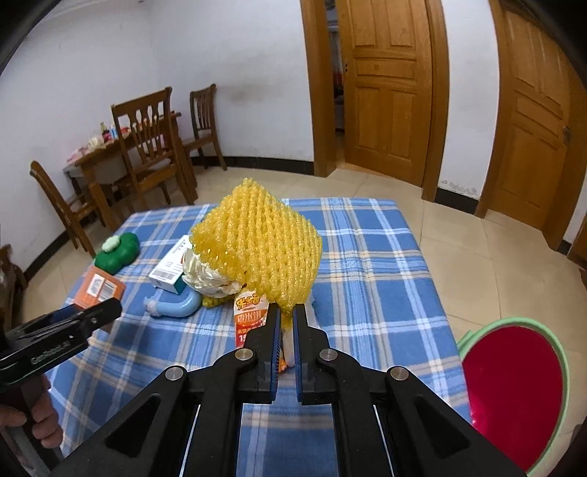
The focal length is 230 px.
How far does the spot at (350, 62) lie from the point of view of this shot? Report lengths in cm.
approximately 135 cm
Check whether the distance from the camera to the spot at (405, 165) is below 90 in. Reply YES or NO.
YES
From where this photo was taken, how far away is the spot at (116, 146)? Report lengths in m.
approximately 0.97 m
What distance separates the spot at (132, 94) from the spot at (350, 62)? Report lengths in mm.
approximately 2306 mm
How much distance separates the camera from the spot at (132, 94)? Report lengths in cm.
approximately 164 cm
